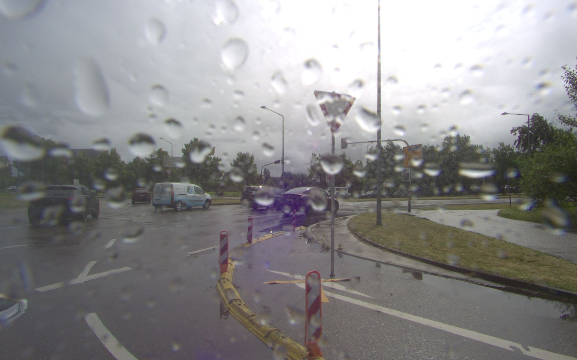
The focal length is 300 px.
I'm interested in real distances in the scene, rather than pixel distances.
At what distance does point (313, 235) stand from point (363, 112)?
16.9 ft

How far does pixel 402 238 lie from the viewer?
8.90 metres

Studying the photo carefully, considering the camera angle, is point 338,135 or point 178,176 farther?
point 178,176

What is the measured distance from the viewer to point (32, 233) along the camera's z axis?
362 inches

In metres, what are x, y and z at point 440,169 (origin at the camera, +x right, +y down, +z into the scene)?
(31.32, -3.11, 61.02)

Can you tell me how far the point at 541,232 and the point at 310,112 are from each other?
10991 mm

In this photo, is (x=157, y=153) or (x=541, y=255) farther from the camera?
(x=157, y=153)

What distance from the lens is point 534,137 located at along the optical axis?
34561 millimetres

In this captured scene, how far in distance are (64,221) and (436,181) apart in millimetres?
75932

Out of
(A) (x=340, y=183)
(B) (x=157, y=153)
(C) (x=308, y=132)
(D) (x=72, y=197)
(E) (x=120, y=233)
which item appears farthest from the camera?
(A) (x=340, y=183)

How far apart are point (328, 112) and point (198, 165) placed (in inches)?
1892

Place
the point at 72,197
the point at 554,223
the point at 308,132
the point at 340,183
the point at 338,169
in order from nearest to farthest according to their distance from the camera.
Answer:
the point at 308,132 → the point at 72,197 → the point at 554,223 → the point at 338,169 → the point at 340,183

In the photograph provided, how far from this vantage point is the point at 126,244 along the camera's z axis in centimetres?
805

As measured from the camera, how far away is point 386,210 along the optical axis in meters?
20.1

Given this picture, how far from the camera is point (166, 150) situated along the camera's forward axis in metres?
57.0

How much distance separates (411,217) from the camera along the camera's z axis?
16.3 meters

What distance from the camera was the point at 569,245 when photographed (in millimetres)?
8497

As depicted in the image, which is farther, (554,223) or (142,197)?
(142,197)

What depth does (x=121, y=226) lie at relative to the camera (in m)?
11.0

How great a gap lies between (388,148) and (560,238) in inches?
1854

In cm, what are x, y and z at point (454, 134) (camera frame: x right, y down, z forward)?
(3611, -1075, 6423)

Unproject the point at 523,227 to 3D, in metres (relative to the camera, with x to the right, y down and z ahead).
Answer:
(9.90, 1.69, 12.46)

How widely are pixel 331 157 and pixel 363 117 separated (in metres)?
53.7
